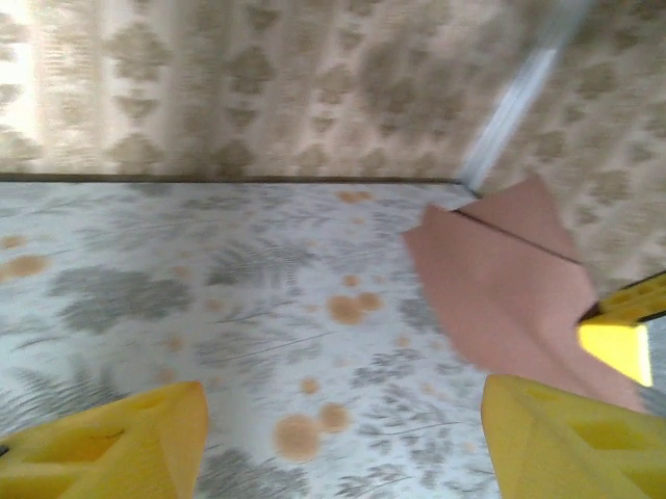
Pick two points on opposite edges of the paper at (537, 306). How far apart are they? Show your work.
Physical span ~ 9.1 cm
Edges: (452, 343), (590, 285)
Span in pixels = sqrt((590 - 452)**2 + (343 - 285)**2) = 150 px
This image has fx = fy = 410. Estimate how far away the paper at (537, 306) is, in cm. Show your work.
Distance from the camera = focal length * physical span / span in pixels = 410 * 9.1 / 150 = 24.9 cm
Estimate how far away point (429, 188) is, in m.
0.850
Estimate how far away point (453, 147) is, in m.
0.880
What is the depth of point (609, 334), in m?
0.211
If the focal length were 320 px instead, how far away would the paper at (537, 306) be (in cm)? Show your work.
Distance from the camera = focal length * physical span / span in pixels = 320 * 9.1 / 150 = 19.4 cm
